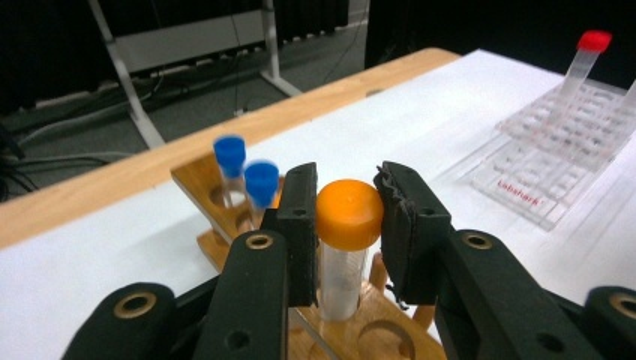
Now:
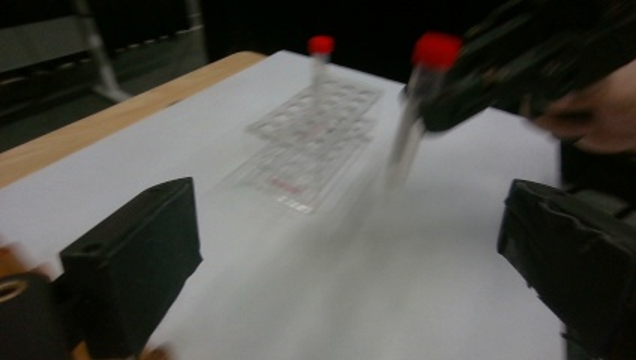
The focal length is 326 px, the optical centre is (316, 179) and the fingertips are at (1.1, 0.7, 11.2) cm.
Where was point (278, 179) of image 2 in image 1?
[511, 184]
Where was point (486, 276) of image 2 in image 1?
out of view
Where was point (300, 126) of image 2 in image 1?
[553, 131]
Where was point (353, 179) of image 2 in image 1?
[596, 202]
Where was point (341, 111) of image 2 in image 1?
[601, 121]
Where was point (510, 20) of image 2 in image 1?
out of view
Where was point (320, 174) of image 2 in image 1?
[566, 188]
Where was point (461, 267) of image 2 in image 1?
out of view
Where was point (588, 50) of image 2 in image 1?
out of view
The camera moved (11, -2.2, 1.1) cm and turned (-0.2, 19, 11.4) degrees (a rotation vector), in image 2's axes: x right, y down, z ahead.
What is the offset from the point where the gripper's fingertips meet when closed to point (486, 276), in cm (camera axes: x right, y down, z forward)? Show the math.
In image 1: out of view, so can't triangulate
Depth by eye ≈ 28.0 cm
Right of the camera = (x - centre x) · depth / focal length = (486 - 316) · 28.0 / 326 = 14.6 cm
Down from the camera = (y - centre y) · depth / focal length = (276 - 179) · 28.0 / 326 = 8.3 cm
From the fingertips = (right, down, depth) - fingertips = (14.6, 8.3, 28.0) - (1.1, 0.7, 11.2) = (13.5, 7.6, 16.8) cm
Between the fingers? no
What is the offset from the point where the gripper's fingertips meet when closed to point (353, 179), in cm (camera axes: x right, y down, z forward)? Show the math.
In image 1: (596, 202)
Lens distortion: small
Without the rotation = (596, 202) rotated by (0.2, -19, -11.4) degrees = (445, 161)
Parallax in x = 445 - 353 = 92 px
Pixels from centre = 445 - 316 = 129 px
Depth = (focal length · move right - pixels from centre · move ahead) / parallax = (326 · 11 - 129 · 1.1) / 92 = (3586 - 141.9) / 92 = 3444.1 / 92 = 37.4 cm
Right of the camera = (x - centre x) · depth / focal length = (353 - 316) · 37.4 / 326 = 4.2 cm
Down from the camera = (y - centre y) · depth / focal length = (179 - 179) · 37.4 / 326 = 0.0 cm
From the fingertips = (right, down, depth) - fingertips = (4.2, 0.0, 37.4) - (1.1, 0.7, 11.2) = (3.1, -0.7, 26.2) cm
Between the fingers? no
